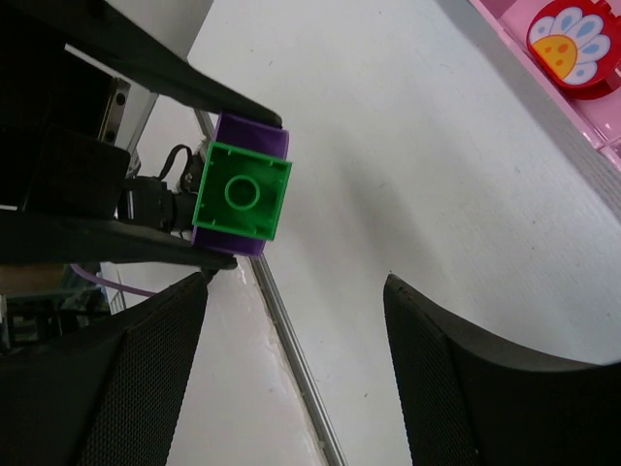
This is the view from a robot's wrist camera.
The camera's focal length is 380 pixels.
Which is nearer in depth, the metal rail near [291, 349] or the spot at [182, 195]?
the metal rail near [291, 349]

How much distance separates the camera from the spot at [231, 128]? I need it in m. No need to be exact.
about 0.17m

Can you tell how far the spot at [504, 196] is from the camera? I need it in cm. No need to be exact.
about 30cm

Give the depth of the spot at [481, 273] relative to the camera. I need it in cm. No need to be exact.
about 31cm

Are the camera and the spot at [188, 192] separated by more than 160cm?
no

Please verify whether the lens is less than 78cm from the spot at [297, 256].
yes

